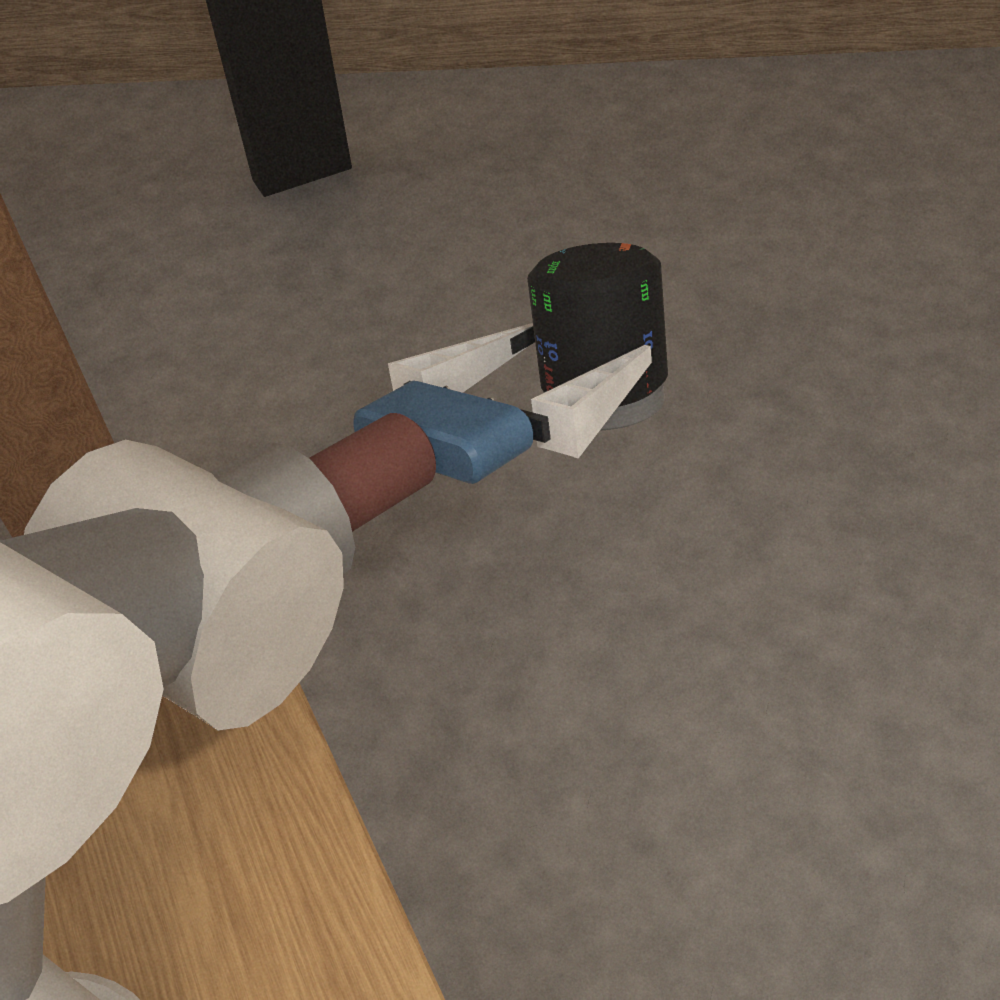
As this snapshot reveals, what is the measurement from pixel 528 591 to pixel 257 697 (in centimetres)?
124.7

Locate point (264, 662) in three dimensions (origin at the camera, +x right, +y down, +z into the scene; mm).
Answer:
(-104, 72, 499)

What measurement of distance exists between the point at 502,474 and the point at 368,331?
469 millimetres

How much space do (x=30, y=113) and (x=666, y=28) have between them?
159.0cm

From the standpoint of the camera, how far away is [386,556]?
1.806 meters

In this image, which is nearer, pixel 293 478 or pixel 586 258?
pixel 293 478

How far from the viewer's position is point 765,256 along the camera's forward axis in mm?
2255

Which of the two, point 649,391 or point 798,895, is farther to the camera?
point 798,895

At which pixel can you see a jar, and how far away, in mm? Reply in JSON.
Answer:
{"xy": [600, 319], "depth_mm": 657}

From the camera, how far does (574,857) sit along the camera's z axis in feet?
4.774

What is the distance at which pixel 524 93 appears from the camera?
2735 mm

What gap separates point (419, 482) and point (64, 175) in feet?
7.784

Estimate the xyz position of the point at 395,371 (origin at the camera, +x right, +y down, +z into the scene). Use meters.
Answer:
(-0.062, -0.077, 0.672)

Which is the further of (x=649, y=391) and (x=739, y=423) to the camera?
(x=739, y=423)

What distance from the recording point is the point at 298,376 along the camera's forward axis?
2105 millimetres

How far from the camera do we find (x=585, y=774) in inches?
60.30

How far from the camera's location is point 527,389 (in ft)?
6.702

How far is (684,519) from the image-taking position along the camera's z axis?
1.818m
